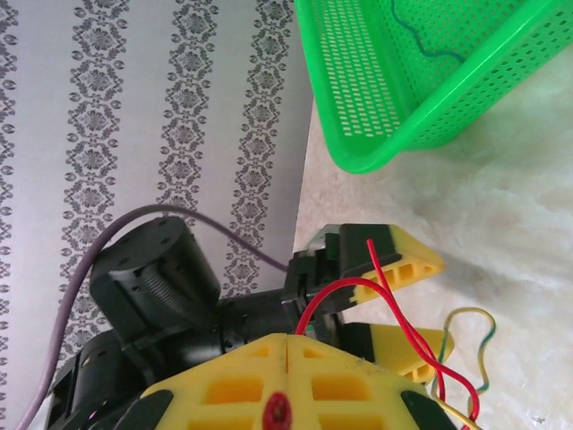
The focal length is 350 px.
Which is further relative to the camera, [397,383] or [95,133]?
[95,133]

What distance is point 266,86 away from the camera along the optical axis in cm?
63.7

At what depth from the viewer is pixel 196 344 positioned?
242 mm

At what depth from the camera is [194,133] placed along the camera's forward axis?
60.3 cm

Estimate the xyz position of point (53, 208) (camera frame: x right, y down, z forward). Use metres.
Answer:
(-0.359, -0.016, 0.537)

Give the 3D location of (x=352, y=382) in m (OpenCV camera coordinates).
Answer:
(0.013, 0.033, 0.071)

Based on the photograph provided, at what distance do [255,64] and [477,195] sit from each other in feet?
1.509

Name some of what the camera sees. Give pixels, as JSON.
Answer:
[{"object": "red cable", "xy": [397, 312]}]

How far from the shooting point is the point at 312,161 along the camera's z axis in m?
0.599

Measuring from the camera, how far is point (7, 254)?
1.713 feet

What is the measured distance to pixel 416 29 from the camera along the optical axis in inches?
15.13

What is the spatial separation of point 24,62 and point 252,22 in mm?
352

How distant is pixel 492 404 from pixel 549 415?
0.141 ft

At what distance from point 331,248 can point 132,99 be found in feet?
1.549

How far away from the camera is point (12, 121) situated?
49.8 centimetres

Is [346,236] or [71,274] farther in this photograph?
[71,274]

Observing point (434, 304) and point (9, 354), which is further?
point (9, 354)

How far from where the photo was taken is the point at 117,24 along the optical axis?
529mm
